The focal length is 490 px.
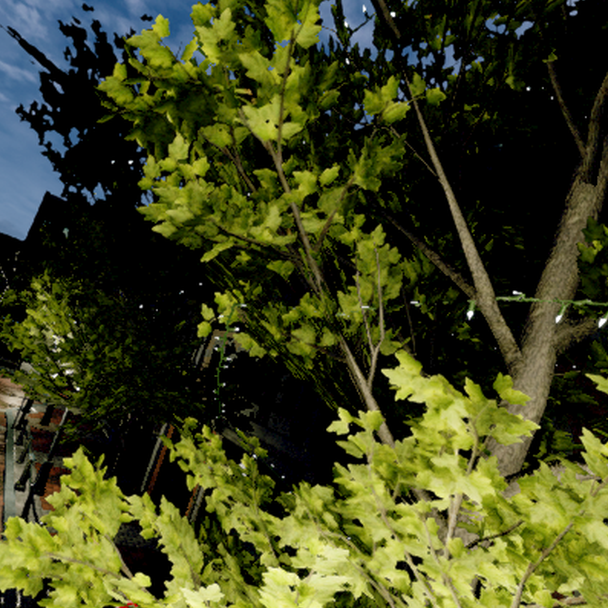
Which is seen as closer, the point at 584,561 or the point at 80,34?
the point at 584,561

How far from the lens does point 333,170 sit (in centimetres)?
211

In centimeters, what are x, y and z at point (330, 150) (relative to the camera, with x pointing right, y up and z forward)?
(11, 74, 234)

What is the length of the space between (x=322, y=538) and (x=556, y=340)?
5.66 ft

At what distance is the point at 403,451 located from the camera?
205 centimetres

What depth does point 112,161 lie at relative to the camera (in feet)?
30.3

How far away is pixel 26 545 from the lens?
2.06 meters

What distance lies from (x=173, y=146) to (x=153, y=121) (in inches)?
15.7

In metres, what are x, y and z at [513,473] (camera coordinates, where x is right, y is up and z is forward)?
(1.10, -0.90, 2.88)

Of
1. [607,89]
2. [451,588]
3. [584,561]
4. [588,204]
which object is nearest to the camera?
[584,561]

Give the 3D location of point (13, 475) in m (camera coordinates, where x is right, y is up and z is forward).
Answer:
(-8.16, -4.77, 12.92)

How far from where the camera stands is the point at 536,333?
3.08 metres

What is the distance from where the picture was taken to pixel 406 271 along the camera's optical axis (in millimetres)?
3743

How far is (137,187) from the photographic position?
32.4ft

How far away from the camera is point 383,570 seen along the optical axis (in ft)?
7.46

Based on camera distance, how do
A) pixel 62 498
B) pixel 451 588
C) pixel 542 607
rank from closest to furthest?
1. pixel 542 607
2. pixel 451 588
3. pixel 62 498

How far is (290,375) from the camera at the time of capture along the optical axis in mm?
11972

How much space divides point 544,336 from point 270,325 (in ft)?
5.21

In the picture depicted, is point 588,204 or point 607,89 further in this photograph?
point 588,204

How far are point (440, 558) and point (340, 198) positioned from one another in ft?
5.02

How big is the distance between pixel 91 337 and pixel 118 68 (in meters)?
6.04

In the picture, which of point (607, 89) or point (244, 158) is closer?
point (607, 89)

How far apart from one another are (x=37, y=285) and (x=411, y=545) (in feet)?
71.8
